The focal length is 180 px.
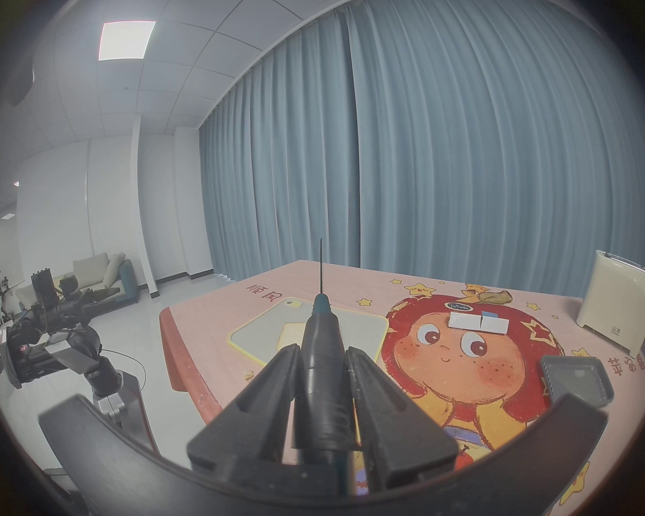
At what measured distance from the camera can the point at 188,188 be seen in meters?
2.67

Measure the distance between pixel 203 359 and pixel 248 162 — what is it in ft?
6.63

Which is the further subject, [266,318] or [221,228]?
[221,228]

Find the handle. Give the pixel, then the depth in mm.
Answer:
(321, 379), 65 mm

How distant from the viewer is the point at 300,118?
1.18m

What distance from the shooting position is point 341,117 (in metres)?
0.98

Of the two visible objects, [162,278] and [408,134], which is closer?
[408,134]

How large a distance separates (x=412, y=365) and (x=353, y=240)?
998 mm

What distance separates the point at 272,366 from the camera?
0.223 ft

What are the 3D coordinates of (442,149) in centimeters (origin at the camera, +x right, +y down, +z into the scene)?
(62.8, -57.1, 73.1)

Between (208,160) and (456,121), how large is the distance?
329.7 centimetres

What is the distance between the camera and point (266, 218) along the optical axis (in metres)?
1.74

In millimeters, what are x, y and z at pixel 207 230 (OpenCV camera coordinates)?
(-2121, -501, 2928)

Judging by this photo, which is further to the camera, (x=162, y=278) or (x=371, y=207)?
(x=162, y=278)

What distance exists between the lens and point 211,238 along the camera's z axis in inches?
112.45

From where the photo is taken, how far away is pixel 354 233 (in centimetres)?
115.7

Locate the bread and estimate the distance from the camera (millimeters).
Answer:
(292,333), 289 millimeters

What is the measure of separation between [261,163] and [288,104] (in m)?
0.63

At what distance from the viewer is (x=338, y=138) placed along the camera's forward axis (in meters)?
1.05
